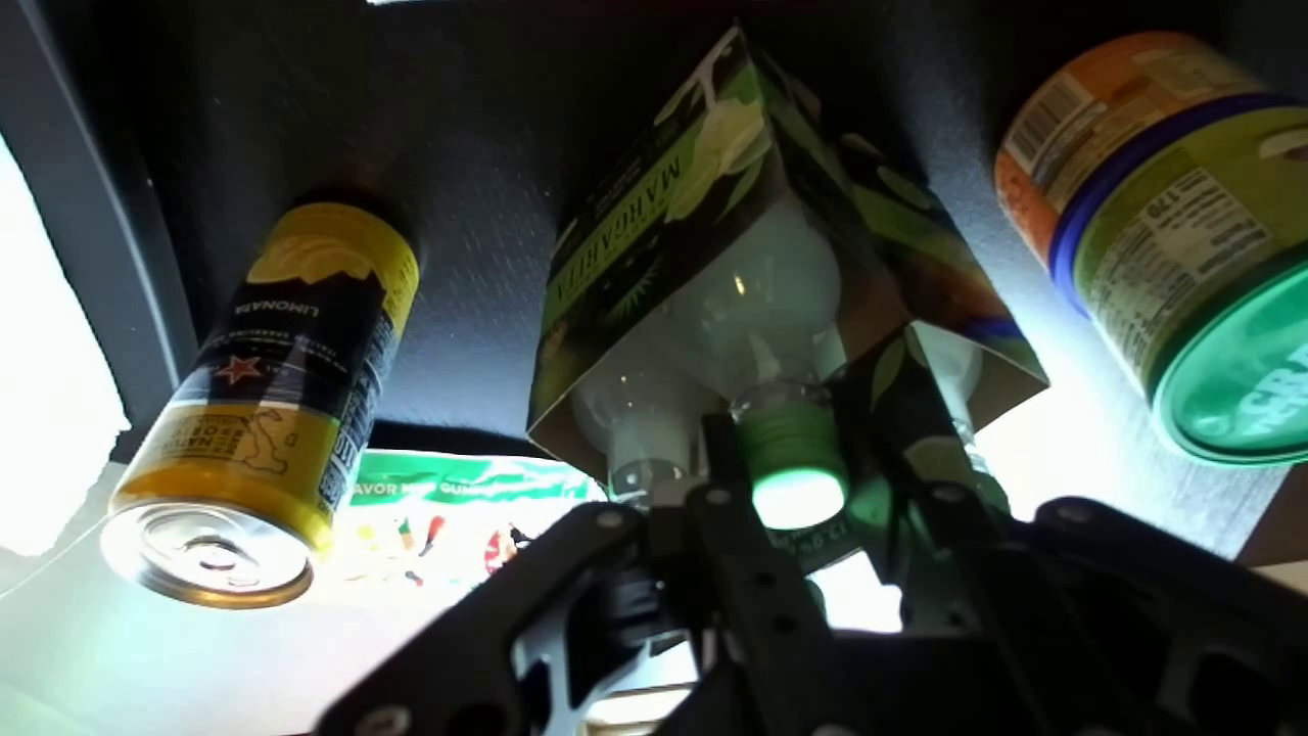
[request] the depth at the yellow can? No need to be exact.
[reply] 198 mm, roughly.
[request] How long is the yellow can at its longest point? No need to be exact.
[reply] My estimate is 144 mm.
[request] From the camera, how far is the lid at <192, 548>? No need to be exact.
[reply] It's 204 mm away.
